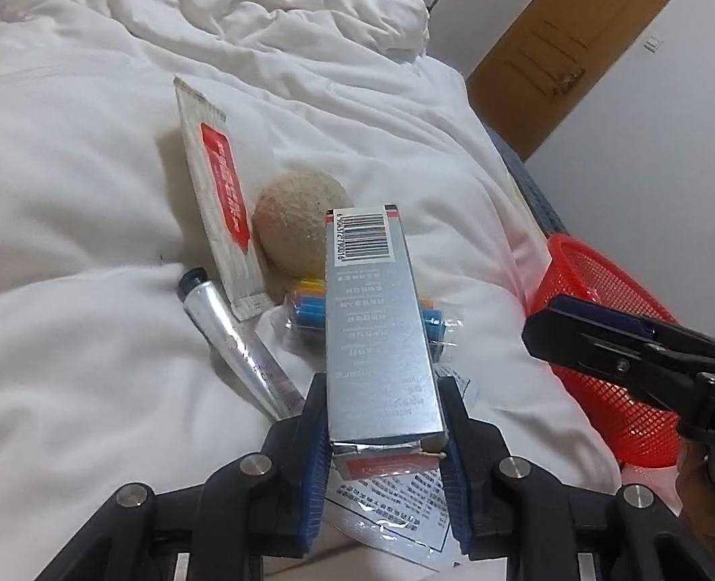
From the camera's viewpoint, the farther of the spot at 344,384 and the spot at 417,24 is the spot at 417,24.
The camera's distance to the spot at 102,23 comes out to 33.8 cm.
Checking the spot at 556,361 against the spot at 495,463, the one with less depth is the spot at 495,463.
